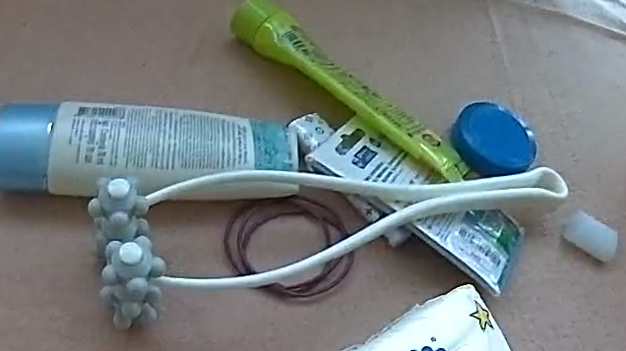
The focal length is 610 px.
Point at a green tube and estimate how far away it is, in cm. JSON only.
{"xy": [262, 23], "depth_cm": 30.6}
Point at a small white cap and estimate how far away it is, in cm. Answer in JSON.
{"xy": [591, 235], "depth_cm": 32.1}
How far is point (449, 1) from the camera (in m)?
0.419
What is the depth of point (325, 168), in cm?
27.4
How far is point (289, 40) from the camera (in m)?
0.302
